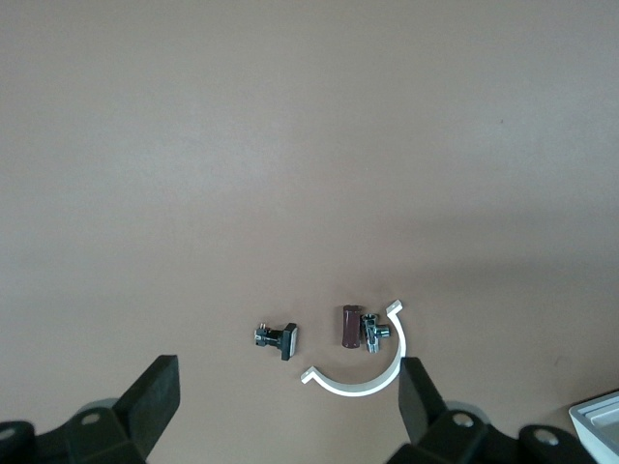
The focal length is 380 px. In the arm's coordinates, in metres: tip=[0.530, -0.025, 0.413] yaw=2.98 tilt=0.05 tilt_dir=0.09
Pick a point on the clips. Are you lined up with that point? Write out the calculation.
Clips: at (278, 336)
Spot straight below the gripper: (320, 248)
Offset right in the picture ≈ -0.069 m
Offset up in the picture ≈ -0.136 m
Picture right, in the arm's axes = (cos(yaw), sin(yaw)) = (cos(2.98), sin(2.98)) = (-0.987, 0.161)
Picture up, in the arm's axes = (-sin(yaw), cos(yaw)) = (-0.161, -0.987)
Move = offset right × picture right + offset up × picture up = -0.069 × (-0.987, 0.161) + (-0.136) × (-0.161, -0.987) = (0.090, 0.123) m
Target = tip + move = (0.530, -0.025) + (0.090, 0.123) = (0.620, 0.098) m
Distance to move = √(0.090² + 0.123²) = 0.152 m
Lined up (within 0.02 m)? 0.152 ≥ 0.02, so no
